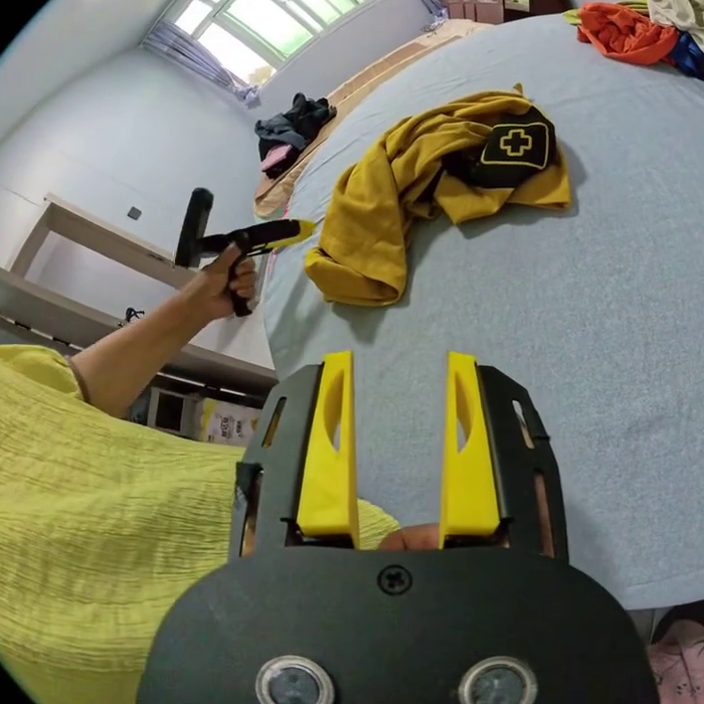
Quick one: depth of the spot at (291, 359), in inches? 17.2in
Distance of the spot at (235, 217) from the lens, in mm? 2519mm
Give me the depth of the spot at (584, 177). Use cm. 20.0cm
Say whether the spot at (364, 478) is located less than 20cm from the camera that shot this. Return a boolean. false
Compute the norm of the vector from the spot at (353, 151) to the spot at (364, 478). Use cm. 64.8cm
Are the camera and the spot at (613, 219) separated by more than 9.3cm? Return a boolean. true
